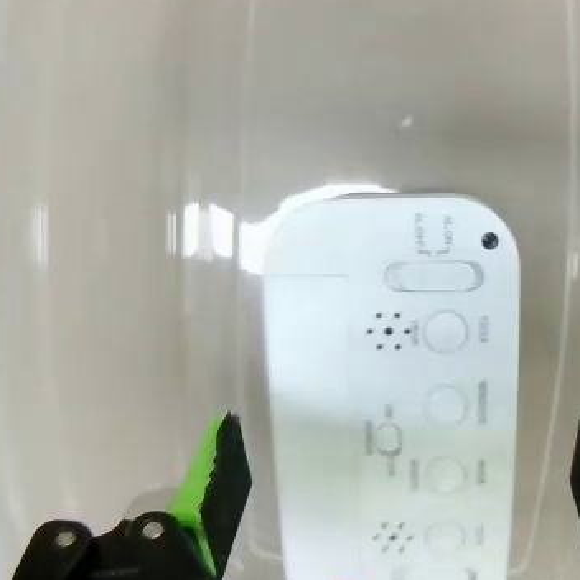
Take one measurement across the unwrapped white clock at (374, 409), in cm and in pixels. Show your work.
Actual size ~ 6.9 cm
Edge pixels: (269, 409), (516, 409)
Size in the image = 516 - 269 = 247 px
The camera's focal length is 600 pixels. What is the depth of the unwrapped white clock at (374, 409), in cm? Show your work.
Distance from the camera = focal length * actual size / size in the image = 600 * 6.9 / 247 = 16.8 cm
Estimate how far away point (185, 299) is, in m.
0.214
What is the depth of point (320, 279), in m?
0.158
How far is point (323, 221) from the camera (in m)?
0.156
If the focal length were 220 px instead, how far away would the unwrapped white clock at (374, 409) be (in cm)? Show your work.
Distance from the camera = focal length * actual size / size in the image = 220 * 6.9 / 247 = 6.1 cm
